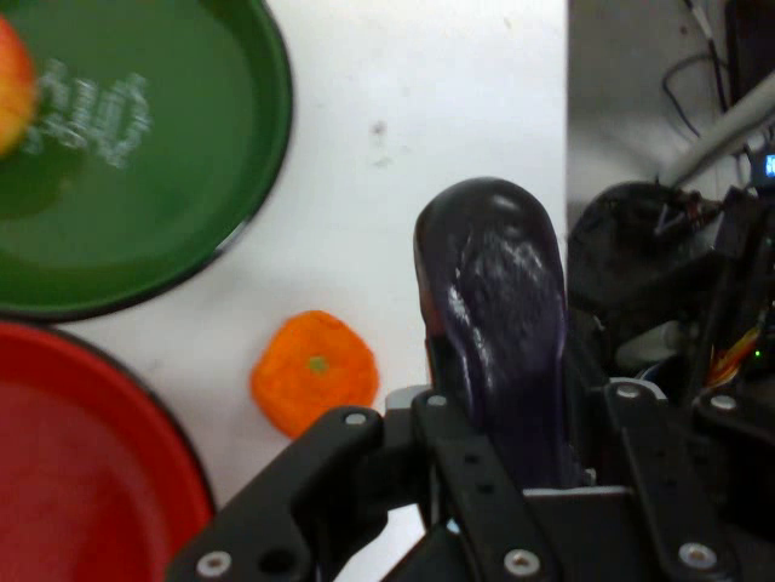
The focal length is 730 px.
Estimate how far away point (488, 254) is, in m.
0.18
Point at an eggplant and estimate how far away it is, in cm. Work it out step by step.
Pixel: (499, 317)
Opposite edges: (428, 343), (565, 327)
Apparent span = √((565 − 428)² + (343 − 327)²) = 138 px
True span ≈ 3.5 cm
Distance from the camera = focal length × true span / apparent span = 730 × 3.5 / 138 = 18.5 cm
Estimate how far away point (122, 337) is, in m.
0.36
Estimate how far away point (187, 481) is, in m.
0.31
